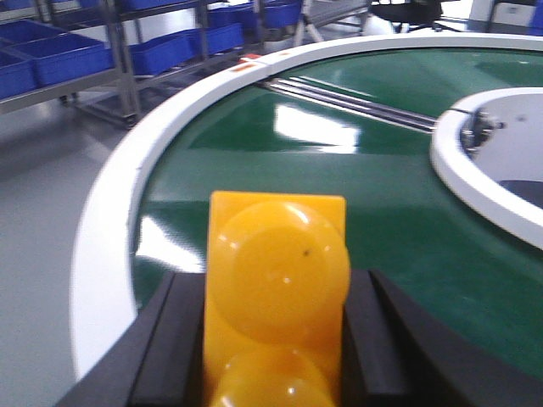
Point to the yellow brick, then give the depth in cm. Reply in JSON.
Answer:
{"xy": [277, 288], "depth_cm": 9.1}

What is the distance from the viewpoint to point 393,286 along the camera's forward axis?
0.360 ft

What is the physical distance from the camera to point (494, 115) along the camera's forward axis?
0.956 meters

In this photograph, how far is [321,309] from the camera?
0.311 feet

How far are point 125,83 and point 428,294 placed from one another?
2.490 meters

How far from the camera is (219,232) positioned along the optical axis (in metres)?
0.096

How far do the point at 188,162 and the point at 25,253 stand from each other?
4.305ft

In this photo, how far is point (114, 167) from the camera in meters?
0.664

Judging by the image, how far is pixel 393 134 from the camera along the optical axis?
2.874ft

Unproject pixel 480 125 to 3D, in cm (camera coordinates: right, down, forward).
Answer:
(44.7, -13.8, 89.5)

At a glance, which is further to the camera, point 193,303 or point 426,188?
point 426,188

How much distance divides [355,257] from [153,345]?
1.604 feet

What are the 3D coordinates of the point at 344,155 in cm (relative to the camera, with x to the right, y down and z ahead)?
(14.0, -6.7, 79.6)

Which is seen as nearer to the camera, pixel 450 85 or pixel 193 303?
pixel 193 303

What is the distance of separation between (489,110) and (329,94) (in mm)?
366

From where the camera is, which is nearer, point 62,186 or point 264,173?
point 264,173

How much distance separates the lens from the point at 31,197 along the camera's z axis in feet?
6.774

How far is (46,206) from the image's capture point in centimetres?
200.5
